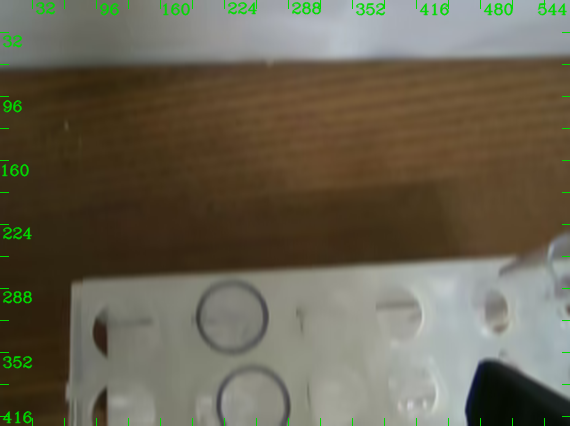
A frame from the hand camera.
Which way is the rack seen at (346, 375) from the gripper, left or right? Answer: right
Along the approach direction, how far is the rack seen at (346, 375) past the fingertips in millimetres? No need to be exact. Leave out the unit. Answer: 47
